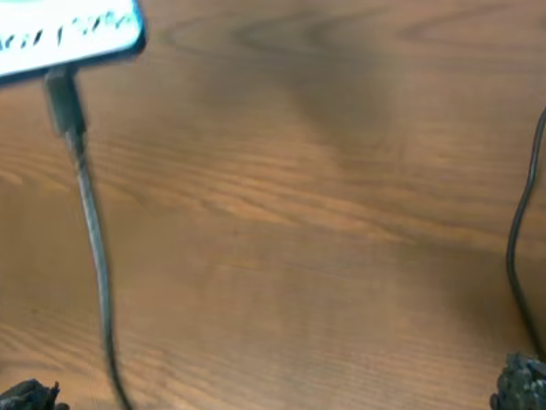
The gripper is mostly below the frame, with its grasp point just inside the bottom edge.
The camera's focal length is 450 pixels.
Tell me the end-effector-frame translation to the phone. 9.5 centimeters left, 7.3 centimeters up and 10.9 centimeters forward in the hand's frame.
